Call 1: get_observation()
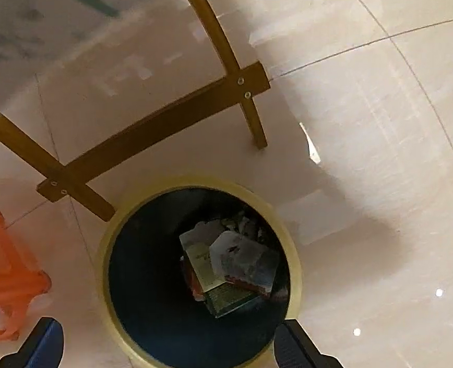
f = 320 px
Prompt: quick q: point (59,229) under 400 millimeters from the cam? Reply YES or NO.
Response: NO

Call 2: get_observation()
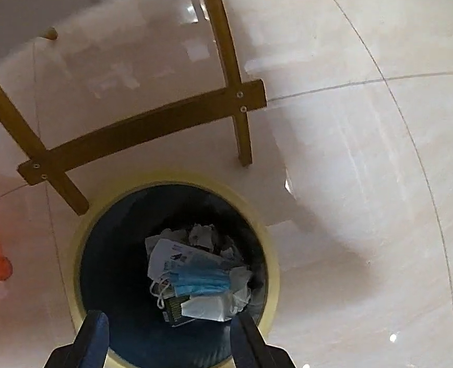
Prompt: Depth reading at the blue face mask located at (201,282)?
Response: About 458 millimeters

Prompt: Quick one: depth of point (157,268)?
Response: About 476 millimeters

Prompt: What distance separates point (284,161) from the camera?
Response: About 659 millimeters

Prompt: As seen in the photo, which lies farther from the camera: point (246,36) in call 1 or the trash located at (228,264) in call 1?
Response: Point (246,36) in call 1

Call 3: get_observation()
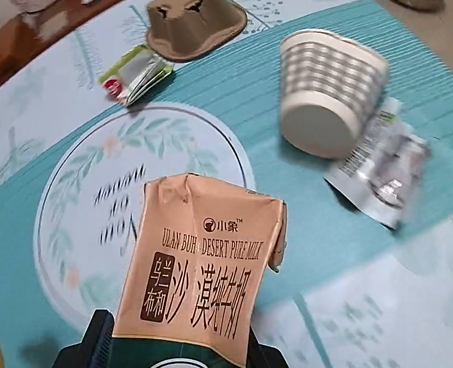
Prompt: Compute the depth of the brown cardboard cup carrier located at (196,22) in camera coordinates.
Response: About 302 millimeters

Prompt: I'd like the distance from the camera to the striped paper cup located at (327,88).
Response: About 191 millimeters

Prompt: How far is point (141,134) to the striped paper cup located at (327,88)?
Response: About 167 millimeters

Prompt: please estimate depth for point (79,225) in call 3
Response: About 256 millimeters

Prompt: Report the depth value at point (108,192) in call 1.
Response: About 698 millimeters

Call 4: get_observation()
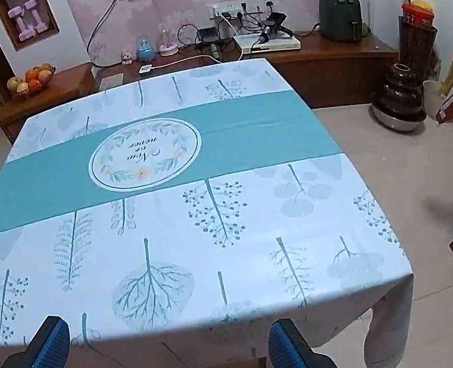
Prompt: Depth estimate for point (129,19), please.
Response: About 1766 millimeters

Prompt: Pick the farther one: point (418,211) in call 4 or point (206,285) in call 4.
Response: Point (418,211) in call 4

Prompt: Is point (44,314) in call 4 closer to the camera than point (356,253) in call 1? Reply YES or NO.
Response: YES

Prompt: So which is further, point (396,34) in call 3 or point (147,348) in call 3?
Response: Point (396,34) in call 3

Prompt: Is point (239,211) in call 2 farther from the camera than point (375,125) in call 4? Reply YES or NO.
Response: NO

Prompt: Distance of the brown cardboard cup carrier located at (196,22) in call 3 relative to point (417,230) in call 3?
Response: About 272 millimeters

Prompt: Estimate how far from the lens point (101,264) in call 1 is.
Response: About 374 millimeters

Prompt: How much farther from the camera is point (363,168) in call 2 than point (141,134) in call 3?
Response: 372 millimeters

